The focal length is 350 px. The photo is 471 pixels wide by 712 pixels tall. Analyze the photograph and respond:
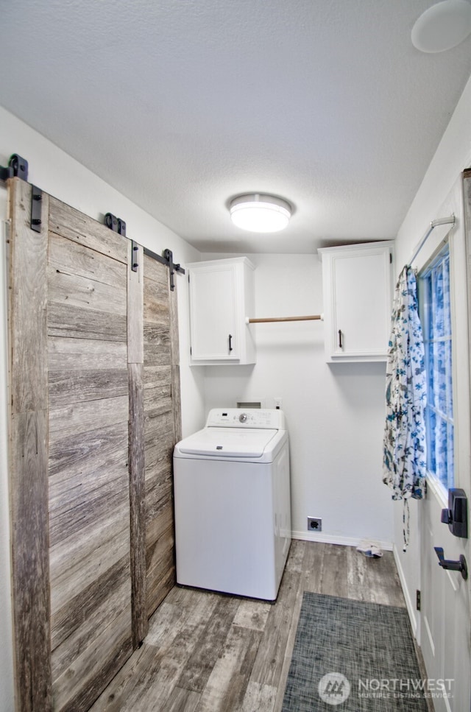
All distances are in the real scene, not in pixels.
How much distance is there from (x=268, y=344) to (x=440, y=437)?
5.31 ft

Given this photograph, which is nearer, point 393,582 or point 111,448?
point 111,448

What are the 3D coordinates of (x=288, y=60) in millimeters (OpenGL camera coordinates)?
(149, 835, -1003)

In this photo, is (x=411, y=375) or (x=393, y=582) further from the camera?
(x=393, y=582)

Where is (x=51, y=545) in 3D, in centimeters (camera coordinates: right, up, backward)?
(-70, -73, -136)

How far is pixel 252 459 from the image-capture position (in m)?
2.17

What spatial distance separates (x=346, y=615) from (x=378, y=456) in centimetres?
111

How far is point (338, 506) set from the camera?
282 cm

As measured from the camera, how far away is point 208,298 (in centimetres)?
271

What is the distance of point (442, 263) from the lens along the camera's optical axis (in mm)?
1410

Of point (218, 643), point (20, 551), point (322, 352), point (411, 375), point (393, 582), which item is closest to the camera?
point (20, 551)

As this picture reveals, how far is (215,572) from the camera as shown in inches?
88.9

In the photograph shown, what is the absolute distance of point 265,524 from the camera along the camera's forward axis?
215 cm

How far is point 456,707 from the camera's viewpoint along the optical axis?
1.08 meters

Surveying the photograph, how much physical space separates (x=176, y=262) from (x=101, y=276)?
969 millimetres

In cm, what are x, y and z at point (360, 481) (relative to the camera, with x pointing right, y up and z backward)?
(98, -98, -277)

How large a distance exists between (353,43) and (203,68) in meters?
0.42

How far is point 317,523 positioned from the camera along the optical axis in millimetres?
2857

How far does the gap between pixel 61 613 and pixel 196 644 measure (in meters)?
0.83

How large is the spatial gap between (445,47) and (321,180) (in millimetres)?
776

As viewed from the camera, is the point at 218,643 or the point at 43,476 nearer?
the point at 43,476

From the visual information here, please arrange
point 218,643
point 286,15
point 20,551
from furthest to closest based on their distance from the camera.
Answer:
point 218,643 → point 20,551 → point 286,15

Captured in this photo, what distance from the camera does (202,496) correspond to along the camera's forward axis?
2.27 meters
